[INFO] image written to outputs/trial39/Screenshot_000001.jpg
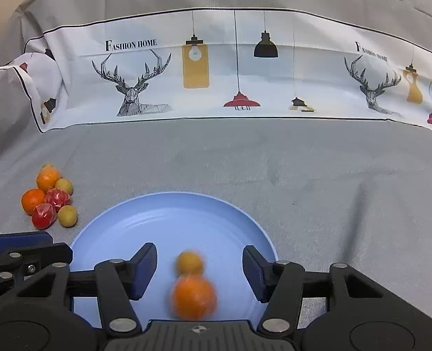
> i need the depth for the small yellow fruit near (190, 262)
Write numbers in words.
Two hundred twenty-eight millimetres.
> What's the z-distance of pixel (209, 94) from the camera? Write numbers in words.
Five hundred eighty-nine millimetres.
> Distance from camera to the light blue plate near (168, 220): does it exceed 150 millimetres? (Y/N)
Y.
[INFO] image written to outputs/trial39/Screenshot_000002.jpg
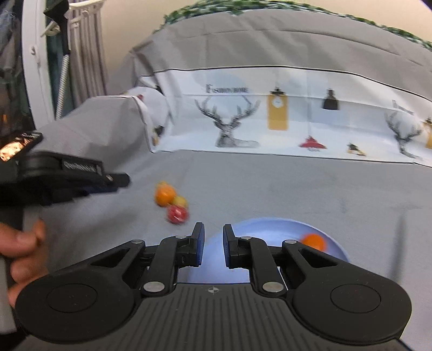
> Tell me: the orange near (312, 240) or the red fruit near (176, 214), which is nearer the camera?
The orange.
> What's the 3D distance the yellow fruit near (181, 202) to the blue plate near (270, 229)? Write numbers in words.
One hundred fifty-five millimetres.
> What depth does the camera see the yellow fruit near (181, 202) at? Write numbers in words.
Three hundred forty-two millimetres.
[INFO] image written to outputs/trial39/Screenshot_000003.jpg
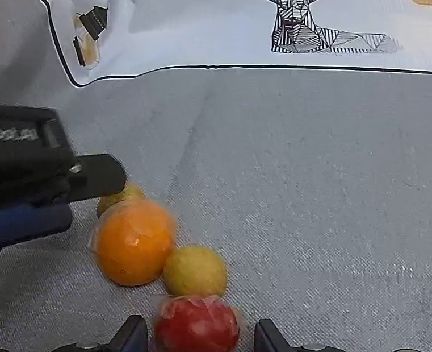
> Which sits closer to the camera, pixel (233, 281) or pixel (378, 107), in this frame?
Pixel (233, 281).
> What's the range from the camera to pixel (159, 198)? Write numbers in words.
Two hundred forty-three millimetres.
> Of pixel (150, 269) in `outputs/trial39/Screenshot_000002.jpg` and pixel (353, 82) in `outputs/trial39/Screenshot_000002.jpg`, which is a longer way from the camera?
Pixel (353, 82) in `outputs/trial39/Screenshot_000002.jpg`.
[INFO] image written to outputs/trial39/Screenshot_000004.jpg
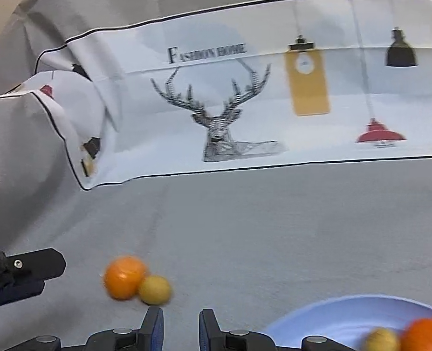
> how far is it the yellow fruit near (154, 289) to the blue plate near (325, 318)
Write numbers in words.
One hundred forty-three millimetres.
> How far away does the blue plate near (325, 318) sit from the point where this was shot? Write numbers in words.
Two hundred twenty-six millimetres.
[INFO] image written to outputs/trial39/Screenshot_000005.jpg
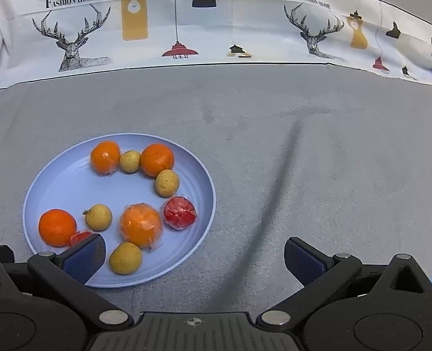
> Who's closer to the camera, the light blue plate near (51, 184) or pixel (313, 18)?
The light blue plate near (51, 184).
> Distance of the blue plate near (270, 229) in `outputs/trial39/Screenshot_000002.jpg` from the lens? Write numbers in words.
Two hundred seventy-nine millimetres.
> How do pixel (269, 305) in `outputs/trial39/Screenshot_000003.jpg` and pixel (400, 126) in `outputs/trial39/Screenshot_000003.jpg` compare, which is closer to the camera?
Pixel (269, 305) in `outputs/trial39/Screenshot_000003.jpg`.
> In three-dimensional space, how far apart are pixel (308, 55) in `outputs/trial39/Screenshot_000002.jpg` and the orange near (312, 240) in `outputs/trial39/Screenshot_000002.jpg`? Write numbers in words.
Five hundred thirty-eight millimetres.
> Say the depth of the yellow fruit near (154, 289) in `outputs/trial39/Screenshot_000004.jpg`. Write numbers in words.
Two hundred eighty-one millimetres.
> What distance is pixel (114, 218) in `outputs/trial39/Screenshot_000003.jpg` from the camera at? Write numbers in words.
One hundred ninety-three millimetres.
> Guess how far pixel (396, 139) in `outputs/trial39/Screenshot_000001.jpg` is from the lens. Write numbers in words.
Four hundred sixty-seven millimetres.
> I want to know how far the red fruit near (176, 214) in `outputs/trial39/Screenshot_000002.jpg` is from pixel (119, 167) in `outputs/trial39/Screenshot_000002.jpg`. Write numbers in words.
Two hundred thirty-two millimetres.
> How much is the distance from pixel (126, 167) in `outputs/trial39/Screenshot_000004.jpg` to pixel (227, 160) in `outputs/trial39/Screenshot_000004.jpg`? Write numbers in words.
One hundred sixty-two millimetres.
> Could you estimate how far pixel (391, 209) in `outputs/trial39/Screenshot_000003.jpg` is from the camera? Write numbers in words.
Two hundred fourteen millimetres.
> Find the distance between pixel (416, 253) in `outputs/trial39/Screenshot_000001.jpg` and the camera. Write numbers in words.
Two hundred thirty-six millimetres.
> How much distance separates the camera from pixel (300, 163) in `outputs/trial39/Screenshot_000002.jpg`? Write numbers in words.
Four hundred fifty-eight millimetres.
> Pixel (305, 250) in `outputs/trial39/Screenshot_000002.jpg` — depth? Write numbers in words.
Eighty-one millimetres.
